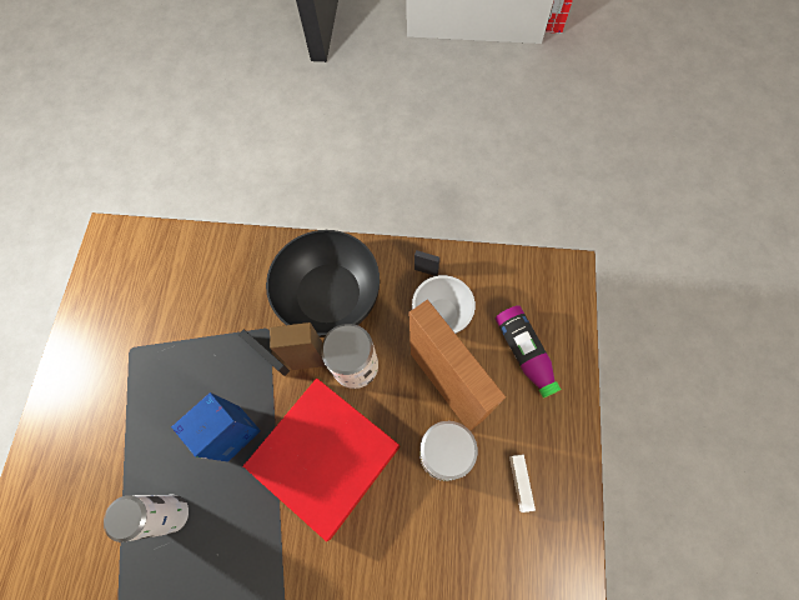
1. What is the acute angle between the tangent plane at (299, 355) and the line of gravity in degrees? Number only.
0
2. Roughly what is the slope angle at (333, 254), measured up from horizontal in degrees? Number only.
40
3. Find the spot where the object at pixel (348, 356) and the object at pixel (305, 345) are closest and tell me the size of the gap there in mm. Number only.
8
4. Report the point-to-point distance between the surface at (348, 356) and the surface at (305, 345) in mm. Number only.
62
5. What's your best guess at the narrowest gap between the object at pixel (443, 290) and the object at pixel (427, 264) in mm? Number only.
18
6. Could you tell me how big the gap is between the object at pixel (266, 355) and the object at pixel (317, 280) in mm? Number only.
47
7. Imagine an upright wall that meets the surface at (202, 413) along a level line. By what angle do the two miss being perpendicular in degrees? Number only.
0
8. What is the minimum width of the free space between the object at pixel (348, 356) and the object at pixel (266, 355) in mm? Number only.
67
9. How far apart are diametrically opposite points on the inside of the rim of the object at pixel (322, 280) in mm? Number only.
174
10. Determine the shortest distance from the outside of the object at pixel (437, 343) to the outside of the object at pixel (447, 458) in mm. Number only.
14
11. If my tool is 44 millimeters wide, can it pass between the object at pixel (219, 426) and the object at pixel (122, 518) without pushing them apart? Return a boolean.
true
